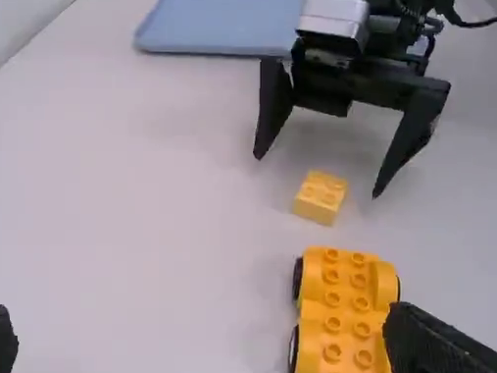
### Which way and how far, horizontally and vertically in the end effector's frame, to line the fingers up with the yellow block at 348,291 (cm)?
The gripper should go 9.1 centimetres right and 8.7 centimetres down.

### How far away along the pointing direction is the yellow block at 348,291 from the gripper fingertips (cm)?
11.0 centimetres more.

